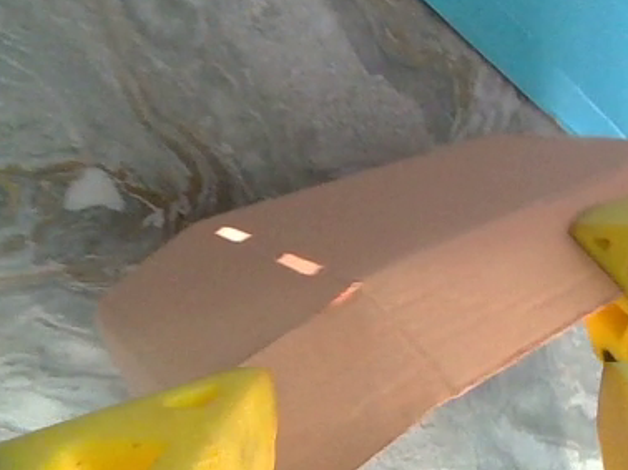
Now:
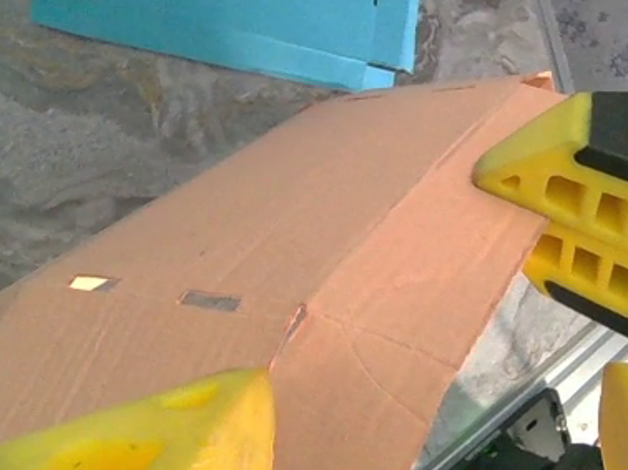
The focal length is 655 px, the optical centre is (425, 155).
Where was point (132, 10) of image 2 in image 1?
[488, 8]
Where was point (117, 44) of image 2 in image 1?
[457, 34]
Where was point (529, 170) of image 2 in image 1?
moved
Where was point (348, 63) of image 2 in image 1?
hidden
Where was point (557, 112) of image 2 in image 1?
moved
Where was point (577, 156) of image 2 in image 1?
moved
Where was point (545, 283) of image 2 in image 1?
moved
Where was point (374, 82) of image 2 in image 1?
out of view
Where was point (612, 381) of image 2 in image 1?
on the gripper
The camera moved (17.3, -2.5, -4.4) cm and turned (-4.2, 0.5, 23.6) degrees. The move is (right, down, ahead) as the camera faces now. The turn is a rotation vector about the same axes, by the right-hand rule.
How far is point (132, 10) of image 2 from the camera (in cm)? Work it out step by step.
Match in image 1: (488, 8)
Lens distortion: small
Corrected for the turn = (488, 8) rotated by (4.2, -0.5, -23.6) degrees = (408, -54)
Parallax in x = 408 − 132 = 276 px
Pixels from centre = 408 − 425 = -17 px
Depth = (focal length × move right − pixels from centre × move ahead) ÷ parallax = (655 × 17.3 − (-17) × (-4.4)) ÷ 276 = (11331.5 − 74.8) ÷ 276 = 11256.7 ÷ 276 = 40.8 cm
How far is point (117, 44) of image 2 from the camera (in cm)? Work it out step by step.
Match in image 1: (457, 34)
Lens distortion: small
Corrected for the turn = (457, 34) rotated by (4.2, -0.5, -23.6) degrees = (390, -17)
Parallax in x = 390 − 117 = 273 px
Pixels from centre = 390 − 425 = -35 px
Depth = (focal length × move right − pixels from centre × move ahead) ÷ parallax = (655 × 17.3 − (-35) × (-4.4)) ÷ 273 = (11331.5 − 154) ÷ 273 = 11177.5 ÷ 273 = 40.9 cm
